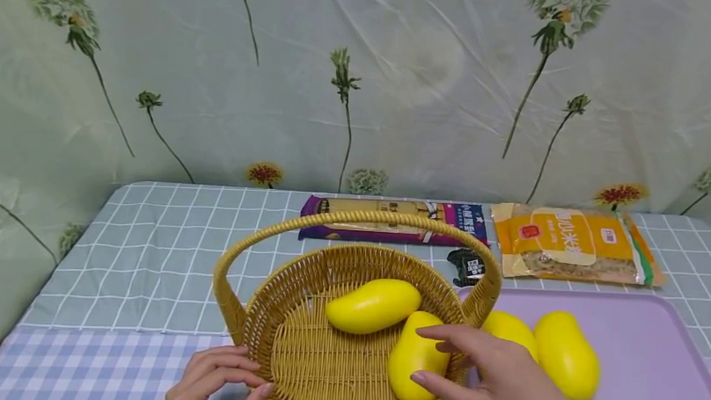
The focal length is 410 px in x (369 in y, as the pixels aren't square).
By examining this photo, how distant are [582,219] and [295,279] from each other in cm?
44.3

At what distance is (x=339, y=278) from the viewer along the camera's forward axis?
0.563 meters

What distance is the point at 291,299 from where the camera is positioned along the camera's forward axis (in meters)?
0.547

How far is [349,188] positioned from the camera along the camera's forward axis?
2.378ft

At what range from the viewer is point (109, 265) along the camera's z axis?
60.4 cm

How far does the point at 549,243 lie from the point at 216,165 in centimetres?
57.8

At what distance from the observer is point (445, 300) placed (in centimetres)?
49.6

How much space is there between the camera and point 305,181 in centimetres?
74.2

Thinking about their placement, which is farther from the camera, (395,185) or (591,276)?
(395,185)

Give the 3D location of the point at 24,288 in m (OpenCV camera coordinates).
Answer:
(-0.440, 0.131, 0.558)

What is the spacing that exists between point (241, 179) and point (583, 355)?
24.29 inches

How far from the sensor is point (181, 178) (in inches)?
30.35

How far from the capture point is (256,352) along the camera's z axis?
1.546 ft

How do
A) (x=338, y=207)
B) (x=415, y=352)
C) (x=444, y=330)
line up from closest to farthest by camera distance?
(x=444, y=330) → (x=415, y=352) → (x=338, y=207)

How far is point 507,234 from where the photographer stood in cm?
62.4

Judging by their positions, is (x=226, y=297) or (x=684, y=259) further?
(x=684, y=259)

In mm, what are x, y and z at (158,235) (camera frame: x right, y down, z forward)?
(-305, 62, 646)

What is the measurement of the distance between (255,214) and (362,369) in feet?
1.089

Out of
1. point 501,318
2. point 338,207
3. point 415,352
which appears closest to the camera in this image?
point 415,352

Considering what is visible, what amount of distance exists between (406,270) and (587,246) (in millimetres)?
277

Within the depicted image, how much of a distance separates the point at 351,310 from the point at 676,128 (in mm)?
513

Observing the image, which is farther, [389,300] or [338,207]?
[338,207]

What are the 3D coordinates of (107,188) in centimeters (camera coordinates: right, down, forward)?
(-43.3, -2.1, 74.1)
